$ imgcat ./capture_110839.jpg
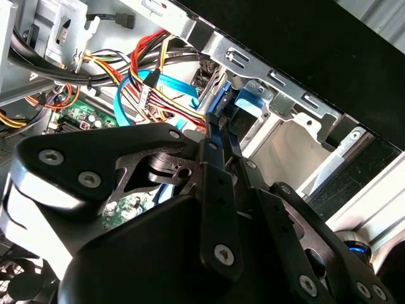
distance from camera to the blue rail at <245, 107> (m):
0.146
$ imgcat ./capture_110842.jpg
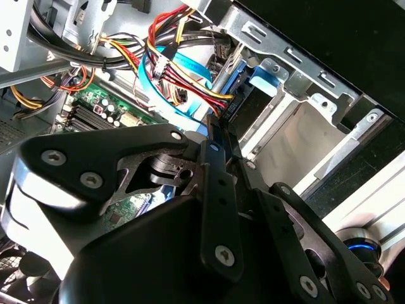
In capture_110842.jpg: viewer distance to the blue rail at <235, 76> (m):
0.155
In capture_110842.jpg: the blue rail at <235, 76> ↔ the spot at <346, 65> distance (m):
0.060
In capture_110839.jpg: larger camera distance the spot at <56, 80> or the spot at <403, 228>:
spot at <403, 228>
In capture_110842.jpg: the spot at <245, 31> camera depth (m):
0.127
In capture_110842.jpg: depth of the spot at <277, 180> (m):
0.242
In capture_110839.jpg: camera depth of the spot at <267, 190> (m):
0.116
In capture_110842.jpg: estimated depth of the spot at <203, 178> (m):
0.093
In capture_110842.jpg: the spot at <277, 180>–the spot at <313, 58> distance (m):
0.139
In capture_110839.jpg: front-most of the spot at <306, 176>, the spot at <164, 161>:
spot at <164, 161>
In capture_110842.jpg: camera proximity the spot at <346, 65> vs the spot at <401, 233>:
spot at <346, 65>
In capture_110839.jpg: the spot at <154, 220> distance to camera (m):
0.076
